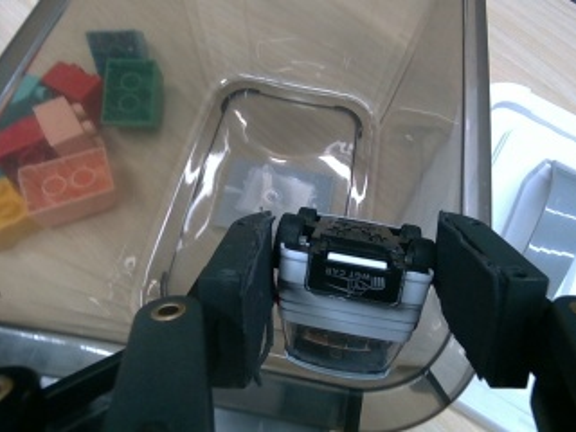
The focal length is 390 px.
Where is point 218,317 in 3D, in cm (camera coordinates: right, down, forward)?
(-1.2, 1.9, 7.3)

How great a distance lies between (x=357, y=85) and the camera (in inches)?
11.49

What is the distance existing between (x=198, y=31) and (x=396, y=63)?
0.436ft

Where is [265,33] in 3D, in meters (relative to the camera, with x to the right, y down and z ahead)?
(-0.015, -0.126, 0.271)

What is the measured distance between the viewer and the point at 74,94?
0.163m

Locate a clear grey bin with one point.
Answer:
[213, 54]

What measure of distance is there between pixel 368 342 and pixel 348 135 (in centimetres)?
20.7

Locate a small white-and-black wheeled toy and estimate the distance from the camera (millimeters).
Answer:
(350,278), 90 millimeters

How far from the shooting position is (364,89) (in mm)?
293

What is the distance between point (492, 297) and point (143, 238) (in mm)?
216

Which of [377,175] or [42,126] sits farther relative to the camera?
[377,175]

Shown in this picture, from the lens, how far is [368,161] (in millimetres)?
275

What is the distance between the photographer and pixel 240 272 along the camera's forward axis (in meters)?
0.073

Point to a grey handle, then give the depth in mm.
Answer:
(555, 206), 210 mm

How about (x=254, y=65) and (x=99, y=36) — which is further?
(x=254, y=65)

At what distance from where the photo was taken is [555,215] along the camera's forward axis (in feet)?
0.681

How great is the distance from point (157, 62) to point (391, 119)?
0.148 meters

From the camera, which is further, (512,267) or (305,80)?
(305,80)

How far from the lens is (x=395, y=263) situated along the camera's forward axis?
0.286ft

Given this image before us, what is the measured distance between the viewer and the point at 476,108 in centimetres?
13.4
